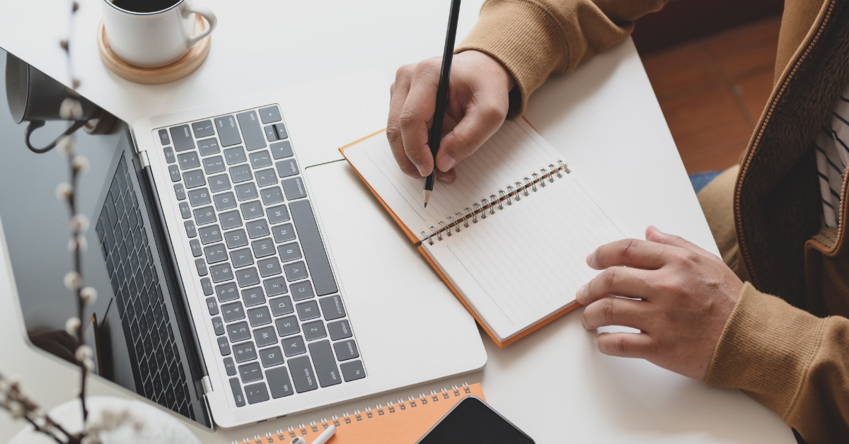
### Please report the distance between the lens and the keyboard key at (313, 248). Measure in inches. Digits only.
36.2

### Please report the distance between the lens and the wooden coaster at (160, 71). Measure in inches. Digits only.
39.2

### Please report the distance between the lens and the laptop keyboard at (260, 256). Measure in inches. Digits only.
35.9

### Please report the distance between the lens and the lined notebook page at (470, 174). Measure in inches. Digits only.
38.0

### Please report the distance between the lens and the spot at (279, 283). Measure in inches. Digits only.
35.5

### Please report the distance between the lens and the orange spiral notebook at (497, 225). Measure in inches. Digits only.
36.8

